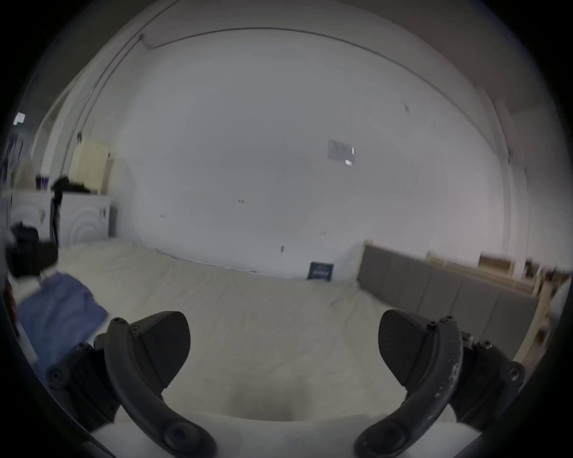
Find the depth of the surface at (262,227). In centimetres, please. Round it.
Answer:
Estimated at 118 centimetres.
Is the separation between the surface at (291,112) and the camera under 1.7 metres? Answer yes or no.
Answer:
yes
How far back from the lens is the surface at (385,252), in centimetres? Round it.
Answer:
Approximately 87 centimetres.
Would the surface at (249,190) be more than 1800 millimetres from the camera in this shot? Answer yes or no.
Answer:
no
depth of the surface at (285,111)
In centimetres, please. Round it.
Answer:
About 112 centimetres from the camera.
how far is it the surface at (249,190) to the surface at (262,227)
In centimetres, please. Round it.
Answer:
Estimated: 28 centimetres.
